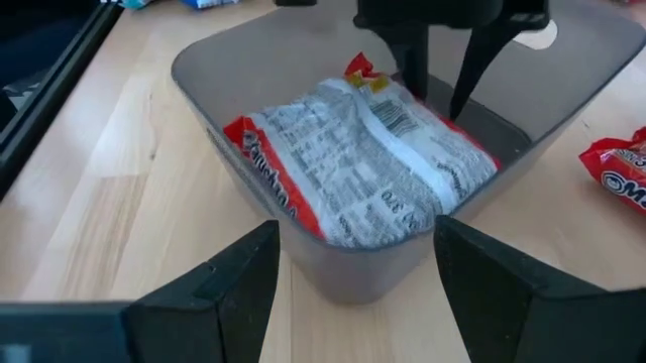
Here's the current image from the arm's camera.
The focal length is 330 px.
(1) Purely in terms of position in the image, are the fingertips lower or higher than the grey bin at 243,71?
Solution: lower
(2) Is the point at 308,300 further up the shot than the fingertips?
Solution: no
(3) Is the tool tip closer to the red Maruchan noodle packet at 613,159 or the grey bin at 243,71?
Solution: the grey bin
